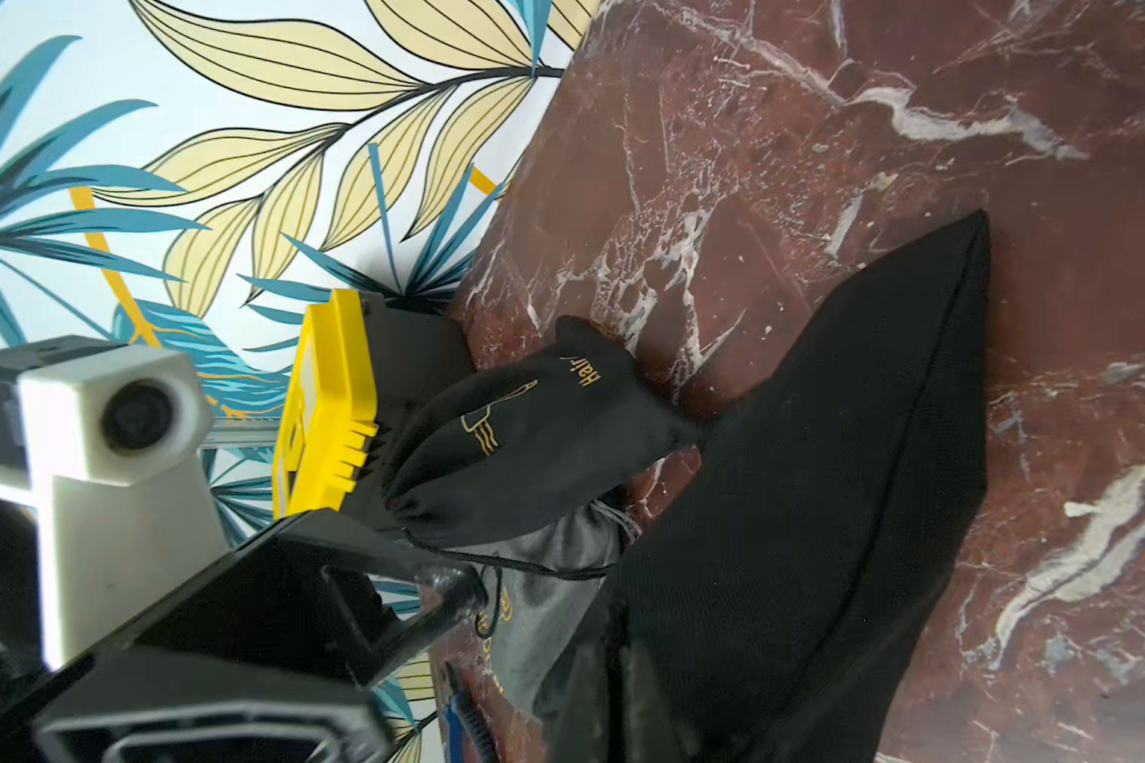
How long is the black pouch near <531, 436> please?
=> Roughly 0.199 metres
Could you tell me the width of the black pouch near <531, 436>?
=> Roughly 0.131 metres
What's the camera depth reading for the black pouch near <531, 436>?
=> Roughly 0.332 metres
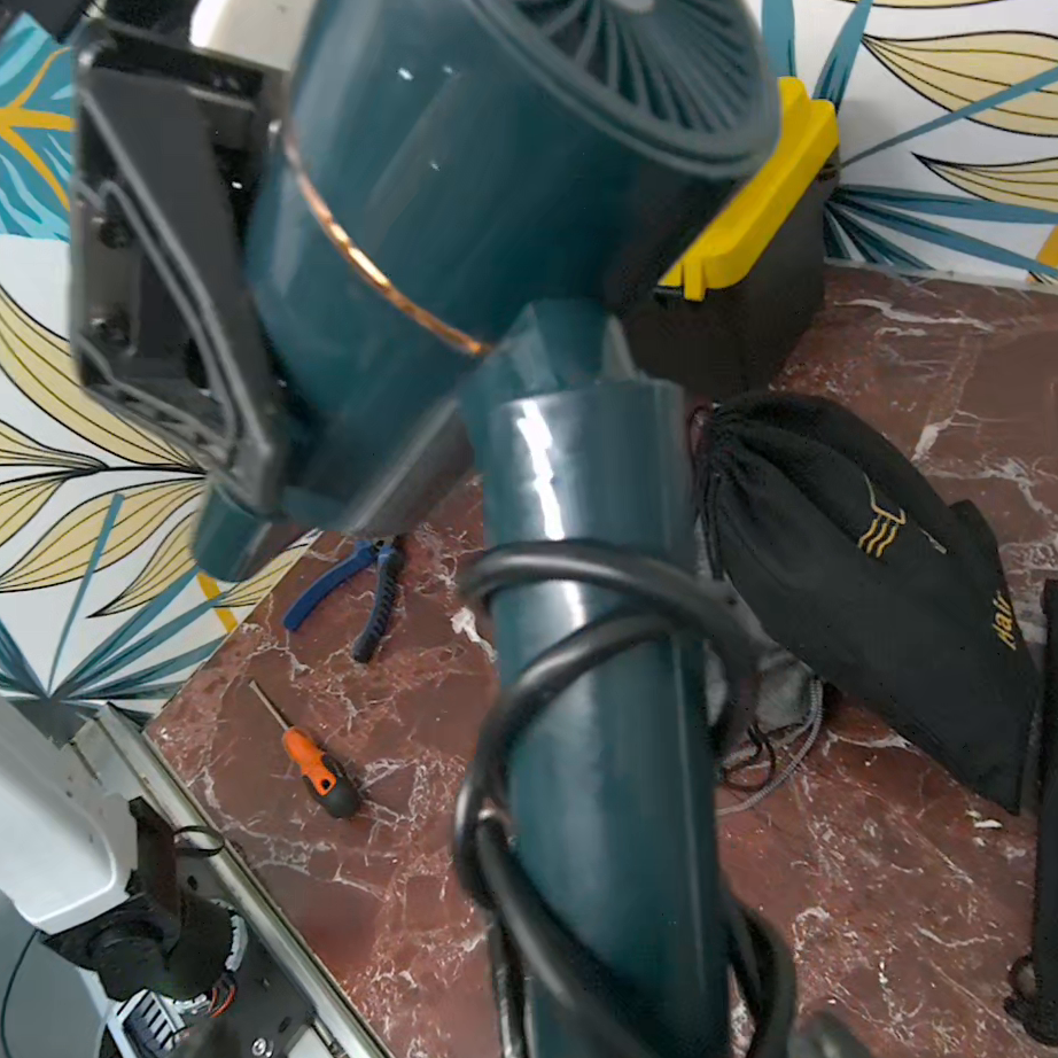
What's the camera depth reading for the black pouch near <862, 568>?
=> Roughly 0.395 metres
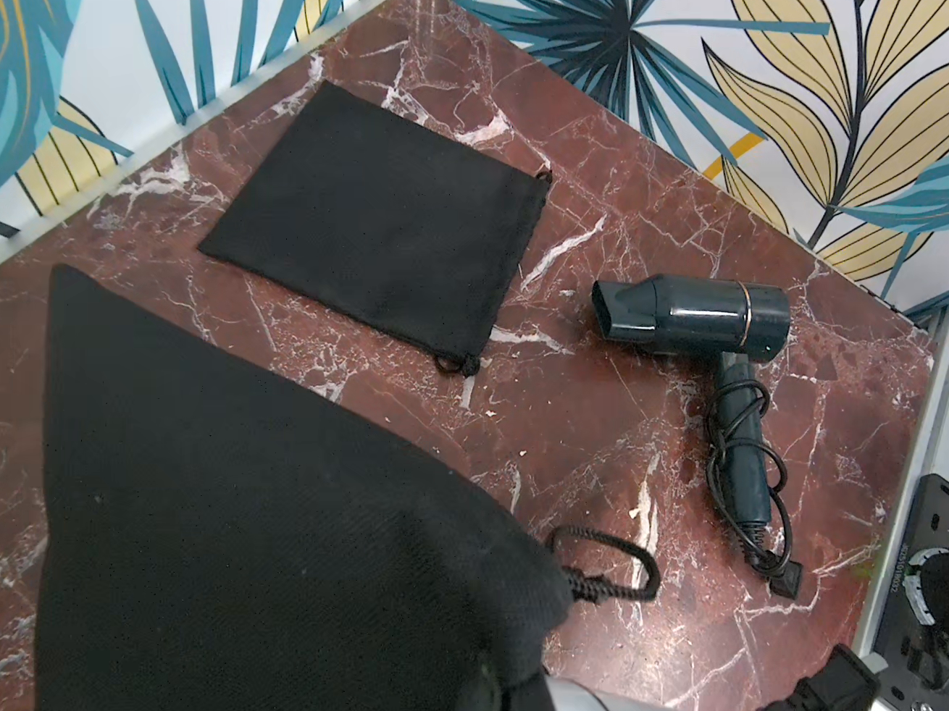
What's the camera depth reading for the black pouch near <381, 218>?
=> Roughly 0.440 metres
